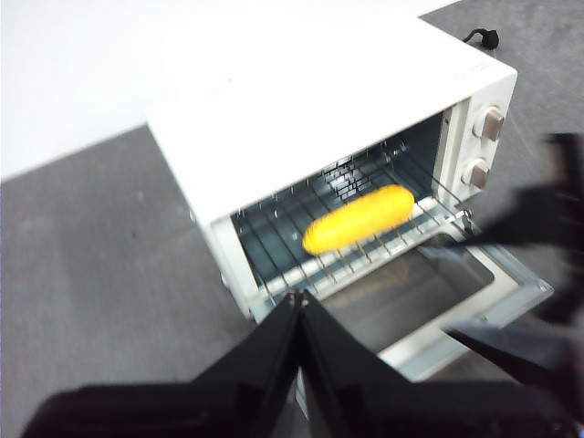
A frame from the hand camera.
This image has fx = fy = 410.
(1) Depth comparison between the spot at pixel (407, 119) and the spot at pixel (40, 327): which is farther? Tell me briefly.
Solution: Probably the spot at pixel (40, 327).
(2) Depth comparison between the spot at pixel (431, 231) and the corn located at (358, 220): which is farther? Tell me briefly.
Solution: Probably the spot at pixel (431, 231).
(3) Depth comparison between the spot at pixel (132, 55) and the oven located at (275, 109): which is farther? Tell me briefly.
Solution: Probably the spot at pixel (132, 55).
